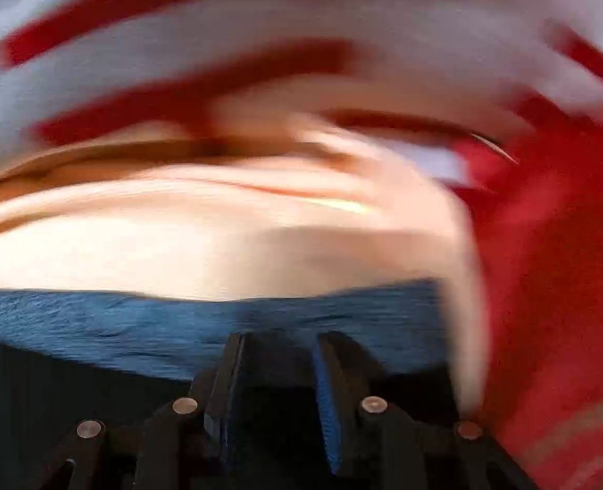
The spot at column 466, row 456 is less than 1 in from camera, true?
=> no
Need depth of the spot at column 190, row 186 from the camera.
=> approx. 5.0 in
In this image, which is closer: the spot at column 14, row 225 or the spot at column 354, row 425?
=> the spot at column 354, row 425
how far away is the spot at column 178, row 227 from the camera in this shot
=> approx. 5.0 in
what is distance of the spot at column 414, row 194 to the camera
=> approx. 5.1 in
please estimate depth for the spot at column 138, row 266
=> approx. 4.9 in
